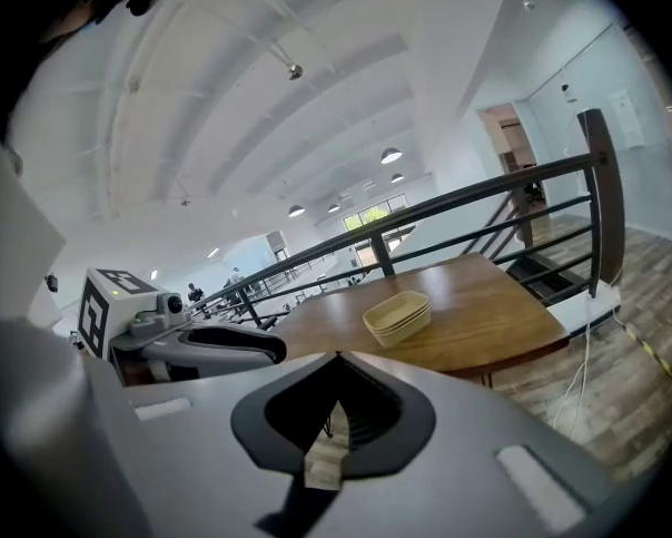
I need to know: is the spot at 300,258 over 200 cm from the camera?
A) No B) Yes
A
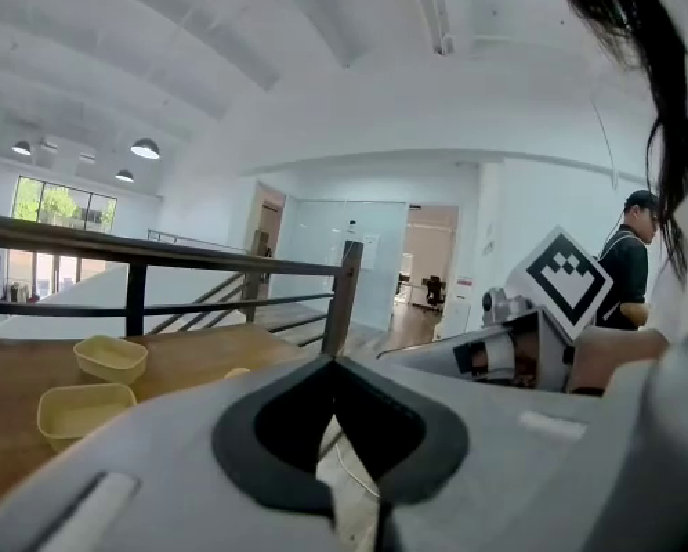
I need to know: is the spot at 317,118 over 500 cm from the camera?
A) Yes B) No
B
